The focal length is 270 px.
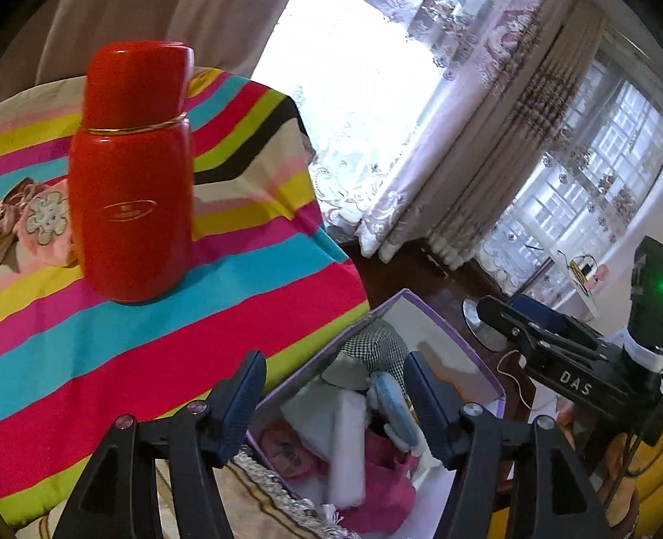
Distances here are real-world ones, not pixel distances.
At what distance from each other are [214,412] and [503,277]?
2.016m

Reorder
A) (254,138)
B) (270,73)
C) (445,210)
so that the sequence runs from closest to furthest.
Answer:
(254,138) → (270,73) → (445,210)

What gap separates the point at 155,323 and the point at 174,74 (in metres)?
0.211

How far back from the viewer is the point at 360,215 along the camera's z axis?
1.356 metres

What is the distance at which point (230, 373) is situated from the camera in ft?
0.695

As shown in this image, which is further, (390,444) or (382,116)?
(382,116)

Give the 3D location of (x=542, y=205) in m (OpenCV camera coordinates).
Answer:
(1.283, -0.408, 1.242)

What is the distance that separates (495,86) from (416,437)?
1.153m

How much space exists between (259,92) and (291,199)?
0.208 m

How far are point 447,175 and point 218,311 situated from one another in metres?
1.078

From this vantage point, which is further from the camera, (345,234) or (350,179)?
(345,234)

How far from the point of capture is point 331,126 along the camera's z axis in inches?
33.09

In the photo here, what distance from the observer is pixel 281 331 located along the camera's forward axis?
263mm

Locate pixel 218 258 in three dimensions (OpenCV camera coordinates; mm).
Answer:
(-131, -14, 293)

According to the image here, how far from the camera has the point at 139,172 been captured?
0.146 metres

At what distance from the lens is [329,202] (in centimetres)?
119.7

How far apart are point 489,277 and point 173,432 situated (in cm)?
209.6

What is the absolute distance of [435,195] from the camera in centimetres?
116.1

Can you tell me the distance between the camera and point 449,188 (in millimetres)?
1268

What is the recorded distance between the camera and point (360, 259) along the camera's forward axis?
1452 millimetres

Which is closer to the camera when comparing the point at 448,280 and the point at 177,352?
the point at 177,352

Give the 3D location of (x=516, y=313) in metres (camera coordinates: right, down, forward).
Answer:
(0.115, 0.026, 0.137)

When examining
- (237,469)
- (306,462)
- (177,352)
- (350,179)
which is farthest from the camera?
(350,179)
